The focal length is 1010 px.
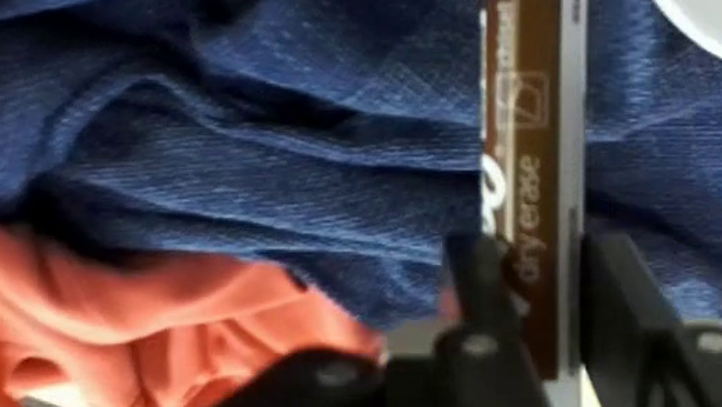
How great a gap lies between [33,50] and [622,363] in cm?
29.4

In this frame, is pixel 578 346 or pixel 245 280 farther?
pixel 245 280

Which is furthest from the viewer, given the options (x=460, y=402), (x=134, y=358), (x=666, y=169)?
(x=134, y=358)

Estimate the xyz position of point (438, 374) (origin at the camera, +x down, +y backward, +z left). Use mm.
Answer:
(21, -124, -9)

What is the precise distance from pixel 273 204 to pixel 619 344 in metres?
0.251

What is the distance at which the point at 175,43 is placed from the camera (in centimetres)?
38.2

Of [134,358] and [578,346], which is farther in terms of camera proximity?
[134,358]

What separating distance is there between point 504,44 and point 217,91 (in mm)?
235

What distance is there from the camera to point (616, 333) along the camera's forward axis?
0.143m

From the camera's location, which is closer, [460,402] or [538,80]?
[460,402]

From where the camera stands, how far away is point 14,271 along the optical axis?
15.78 inches

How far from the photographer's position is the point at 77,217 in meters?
0.430

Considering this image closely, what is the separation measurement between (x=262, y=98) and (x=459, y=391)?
10.80 inches

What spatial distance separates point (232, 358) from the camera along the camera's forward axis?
544mm

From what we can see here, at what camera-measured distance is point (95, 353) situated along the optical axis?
1.562 ft

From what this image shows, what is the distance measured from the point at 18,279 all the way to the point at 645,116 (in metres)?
0.247

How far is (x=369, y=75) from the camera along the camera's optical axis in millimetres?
321

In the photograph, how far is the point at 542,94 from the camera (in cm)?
16.0

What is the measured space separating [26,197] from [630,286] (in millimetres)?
321

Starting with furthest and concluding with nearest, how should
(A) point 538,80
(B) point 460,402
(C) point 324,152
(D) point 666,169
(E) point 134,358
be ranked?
1. (E) point 134,358
2. (D) point 666,169
3. (C) point 324,152
4. (A) point 538,80
5. (B) point 460,402

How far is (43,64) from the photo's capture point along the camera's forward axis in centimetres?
37.4

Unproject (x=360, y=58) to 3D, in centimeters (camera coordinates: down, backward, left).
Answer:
(-4.6, -32.0, 0.0)

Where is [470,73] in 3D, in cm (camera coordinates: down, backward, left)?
(-4.1, -31.8, -3.4)
